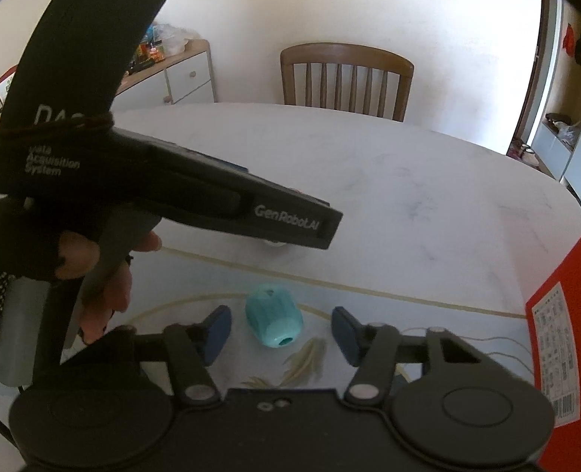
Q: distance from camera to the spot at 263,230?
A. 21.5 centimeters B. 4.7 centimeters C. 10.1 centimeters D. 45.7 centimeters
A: C.
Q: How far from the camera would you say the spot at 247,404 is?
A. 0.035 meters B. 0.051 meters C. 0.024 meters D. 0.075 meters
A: B.
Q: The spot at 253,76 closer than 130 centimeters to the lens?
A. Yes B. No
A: A.
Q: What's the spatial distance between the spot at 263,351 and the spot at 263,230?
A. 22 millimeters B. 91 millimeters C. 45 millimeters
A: B.
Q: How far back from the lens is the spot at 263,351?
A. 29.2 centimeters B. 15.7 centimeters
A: B.
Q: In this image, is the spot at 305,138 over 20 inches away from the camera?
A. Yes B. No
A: B.
